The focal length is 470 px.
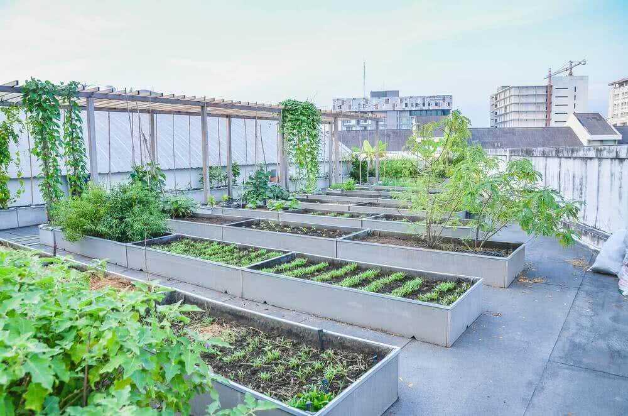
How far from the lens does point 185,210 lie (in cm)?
1061

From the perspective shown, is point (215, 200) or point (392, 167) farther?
point (392, 167)

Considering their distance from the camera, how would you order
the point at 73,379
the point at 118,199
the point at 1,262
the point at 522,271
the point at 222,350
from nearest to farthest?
the point at 73,379 < the point at 1,262 < the point at 222,350 < the point at 522,271 < the point at 118,199

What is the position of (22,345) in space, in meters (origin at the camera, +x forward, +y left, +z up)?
(1.58, 0.99, -0.47)

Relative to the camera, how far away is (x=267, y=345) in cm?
408

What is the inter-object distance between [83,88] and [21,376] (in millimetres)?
9154

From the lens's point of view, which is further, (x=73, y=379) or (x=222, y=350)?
(x=222, y=350)

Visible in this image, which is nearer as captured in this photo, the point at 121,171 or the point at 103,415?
the point at 103,415

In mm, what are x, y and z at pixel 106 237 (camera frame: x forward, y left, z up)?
(8094, 3601, -507)

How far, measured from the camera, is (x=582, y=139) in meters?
36.2

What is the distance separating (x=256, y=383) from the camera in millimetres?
3436

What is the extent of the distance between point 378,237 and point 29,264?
20.3ft

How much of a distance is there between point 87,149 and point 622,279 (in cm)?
1437

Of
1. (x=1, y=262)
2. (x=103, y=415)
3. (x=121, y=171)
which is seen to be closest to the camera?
(x=103, y=415)

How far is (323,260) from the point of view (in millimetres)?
6613

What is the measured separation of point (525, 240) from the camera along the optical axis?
921cm

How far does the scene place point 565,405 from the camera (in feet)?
11.2

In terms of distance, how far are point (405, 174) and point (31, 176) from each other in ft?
30.2

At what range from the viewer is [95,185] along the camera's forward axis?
900cm

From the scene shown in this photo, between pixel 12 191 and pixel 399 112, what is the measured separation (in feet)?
236

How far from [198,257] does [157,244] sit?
1.38m

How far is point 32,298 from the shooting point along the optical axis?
6.33 ft

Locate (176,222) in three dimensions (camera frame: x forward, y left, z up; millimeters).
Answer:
(9875, 2918, -312)
